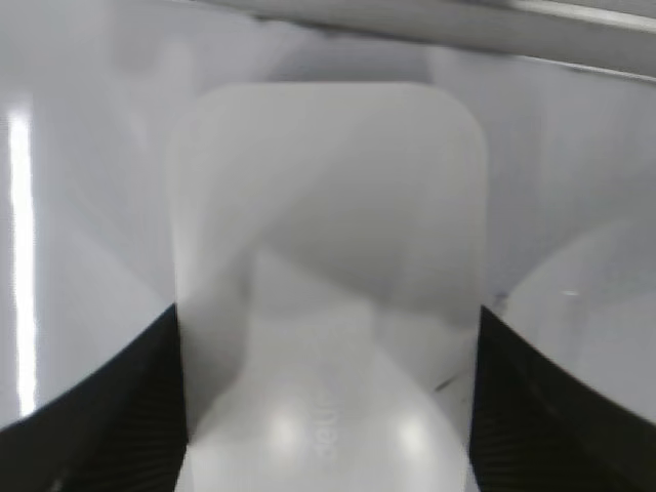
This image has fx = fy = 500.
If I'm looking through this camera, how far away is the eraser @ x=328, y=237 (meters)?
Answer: 0.096 meters
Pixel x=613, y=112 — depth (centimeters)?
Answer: 11.0 centimeters
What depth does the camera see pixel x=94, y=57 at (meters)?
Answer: 0.114 meters
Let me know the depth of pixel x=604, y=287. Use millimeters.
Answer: 122 millimeters
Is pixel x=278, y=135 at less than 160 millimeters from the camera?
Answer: yes
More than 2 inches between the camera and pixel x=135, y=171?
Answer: yes
